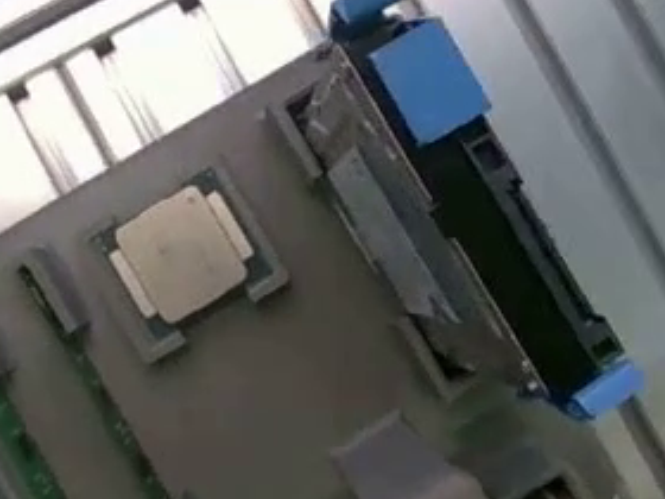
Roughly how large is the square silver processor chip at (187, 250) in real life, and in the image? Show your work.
True size ≈ 4.8 cm
Edges: (128, 287), (236, 221)
Size in pixels = √((236 - 128)² + (287 - 221)²) = 127 px
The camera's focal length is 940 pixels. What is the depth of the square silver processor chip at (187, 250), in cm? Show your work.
Distance = focal length · true size / size in pixels = 940 · 4.8 / 127 = 35.5 cm
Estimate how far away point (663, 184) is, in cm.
38.6
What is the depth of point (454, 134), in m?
0.23
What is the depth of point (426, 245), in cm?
25.1
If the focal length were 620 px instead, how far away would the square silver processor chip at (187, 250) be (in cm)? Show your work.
Distance = focal length · true size / size in pixels = 620 · 4.8 / 127 = 23.4 cm
